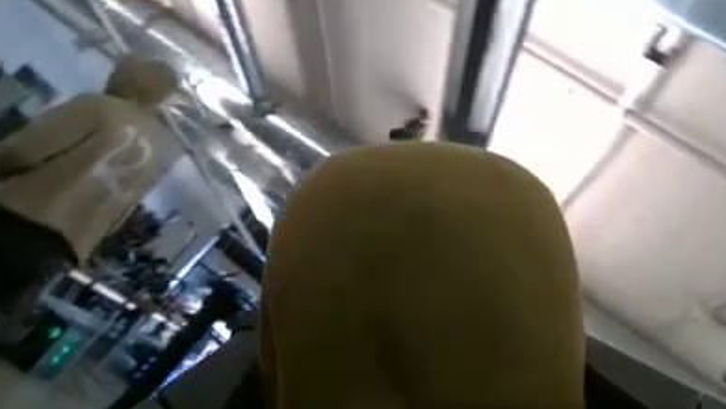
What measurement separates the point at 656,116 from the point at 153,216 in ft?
13.513

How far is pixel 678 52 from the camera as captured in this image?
2.421m

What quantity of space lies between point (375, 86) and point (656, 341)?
2398 mm

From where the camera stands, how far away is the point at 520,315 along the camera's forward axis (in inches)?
3.02

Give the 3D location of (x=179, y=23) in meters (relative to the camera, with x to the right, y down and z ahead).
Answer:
(-1.293, -1.266, 4.247)

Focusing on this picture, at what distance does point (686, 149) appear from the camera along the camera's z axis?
2707 millimetres

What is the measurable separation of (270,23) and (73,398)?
11.003ft

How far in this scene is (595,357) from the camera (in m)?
0.086

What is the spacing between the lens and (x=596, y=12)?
250.5cm

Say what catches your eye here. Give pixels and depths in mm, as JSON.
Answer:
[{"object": "olive fruit", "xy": [420, 357], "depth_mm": 76}]

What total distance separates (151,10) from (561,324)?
455.6cm

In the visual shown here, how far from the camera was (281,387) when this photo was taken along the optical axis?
79 mm

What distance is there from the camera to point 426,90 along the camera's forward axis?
3.352 metres

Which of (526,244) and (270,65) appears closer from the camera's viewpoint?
(526,244)

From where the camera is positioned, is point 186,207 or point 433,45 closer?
point 433,45

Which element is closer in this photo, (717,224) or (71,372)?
(717,224)

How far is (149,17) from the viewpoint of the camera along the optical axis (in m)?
4.149

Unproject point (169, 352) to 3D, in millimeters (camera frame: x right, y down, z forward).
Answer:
(-385, 294, 1174)
